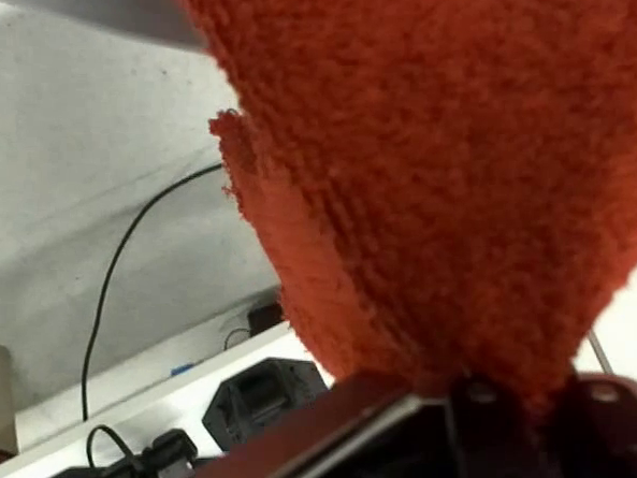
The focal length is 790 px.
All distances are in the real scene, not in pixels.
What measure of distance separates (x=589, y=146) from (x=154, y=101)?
4.221 ft

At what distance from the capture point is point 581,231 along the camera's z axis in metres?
0.14

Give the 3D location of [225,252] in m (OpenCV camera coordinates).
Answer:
(-0.184, 0.029, 1.576)

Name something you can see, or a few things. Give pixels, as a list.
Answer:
- cloth [486,110]

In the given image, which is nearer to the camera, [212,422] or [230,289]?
[212,422]

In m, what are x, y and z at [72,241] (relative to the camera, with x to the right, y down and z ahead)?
(-0.447, 0.005, 1.470)

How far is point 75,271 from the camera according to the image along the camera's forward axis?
150.6cm

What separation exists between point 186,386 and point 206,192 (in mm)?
664

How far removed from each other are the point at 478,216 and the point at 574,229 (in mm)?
17

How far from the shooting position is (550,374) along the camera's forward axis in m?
0.13

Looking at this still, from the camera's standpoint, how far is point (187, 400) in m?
0.88

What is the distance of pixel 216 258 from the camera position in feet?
5.17

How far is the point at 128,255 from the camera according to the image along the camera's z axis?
4.961 feet

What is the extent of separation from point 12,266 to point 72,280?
109 millimetres

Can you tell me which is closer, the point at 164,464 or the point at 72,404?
the point at 164,464

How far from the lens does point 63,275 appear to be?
4.921 feet

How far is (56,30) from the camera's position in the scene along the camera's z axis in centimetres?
125.4

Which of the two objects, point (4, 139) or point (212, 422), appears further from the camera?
point (4, 139)
